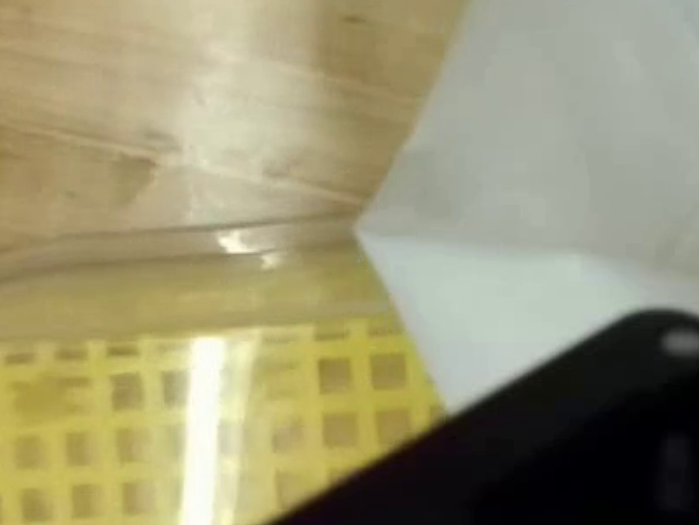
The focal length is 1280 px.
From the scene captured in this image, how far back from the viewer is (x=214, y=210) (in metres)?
0.287

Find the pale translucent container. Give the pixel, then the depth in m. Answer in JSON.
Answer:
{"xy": [48, 499], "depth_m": 0.290}

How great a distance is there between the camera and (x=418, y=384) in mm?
270

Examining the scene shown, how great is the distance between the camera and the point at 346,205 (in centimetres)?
27.8

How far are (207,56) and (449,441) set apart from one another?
0.190 metres

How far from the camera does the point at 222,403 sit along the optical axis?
0.916 feet

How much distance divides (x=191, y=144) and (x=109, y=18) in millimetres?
32

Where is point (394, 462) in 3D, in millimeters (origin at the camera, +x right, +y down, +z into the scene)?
(4, 15, 104)

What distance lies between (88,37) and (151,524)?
0.103 m

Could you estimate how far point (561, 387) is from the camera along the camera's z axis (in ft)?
0.370

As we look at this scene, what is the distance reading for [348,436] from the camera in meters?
0.274

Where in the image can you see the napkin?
(657, 28)

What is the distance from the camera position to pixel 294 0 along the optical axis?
275 millimetres

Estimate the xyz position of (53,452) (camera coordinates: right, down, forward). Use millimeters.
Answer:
(-58, 38, 287)

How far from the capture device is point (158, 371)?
280mm
